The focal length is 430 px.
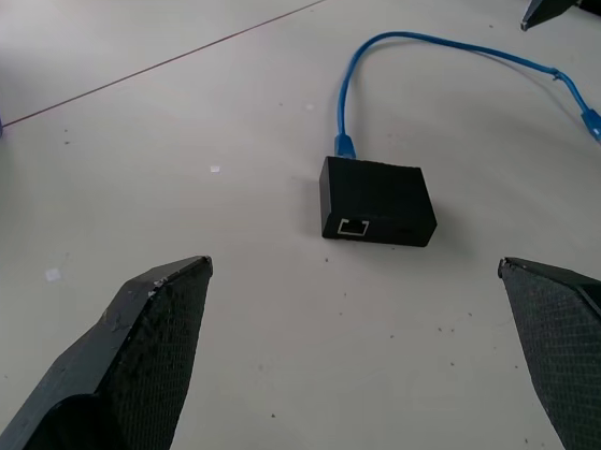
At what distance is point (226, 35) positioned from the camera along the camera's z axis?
344 millimetres

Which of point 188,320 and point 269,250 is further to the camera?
point 269,250

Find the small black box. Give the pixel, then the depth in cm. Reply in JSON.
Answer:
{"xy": [378, 201], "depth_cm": 20.8}

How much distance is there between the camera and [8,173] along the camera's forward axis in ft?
0.70

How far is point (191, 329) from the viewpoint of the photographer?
3.42 inches

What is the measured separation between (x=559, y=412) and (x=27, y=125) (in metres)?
0.27

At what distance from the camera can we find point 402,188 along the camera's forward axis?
217 millimetres

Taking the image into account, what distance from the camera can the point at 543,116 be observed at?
0.32 m

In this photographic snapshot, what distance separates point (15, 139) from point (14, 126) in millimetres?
12

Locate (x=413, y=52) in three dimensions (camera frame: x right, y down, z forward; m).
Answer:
(0.097, -0.148, 0.362)

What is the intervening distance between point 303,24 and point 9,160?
259 millimetres

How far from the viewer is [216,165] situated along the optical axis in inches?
9.29

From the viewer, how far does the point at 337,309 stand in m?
0.18

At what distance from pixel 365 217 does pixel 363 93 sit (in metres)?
0.14

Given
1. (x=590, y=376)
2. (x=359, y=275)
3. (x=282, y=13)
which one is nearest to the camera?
(x=590, y=376)

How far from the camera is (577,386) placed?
0.226 ft

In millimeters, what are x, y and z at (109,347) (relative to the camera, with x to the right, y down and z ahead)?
(-28, 18, 62)

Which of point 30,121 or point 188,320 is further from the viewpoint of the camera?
point 30,121
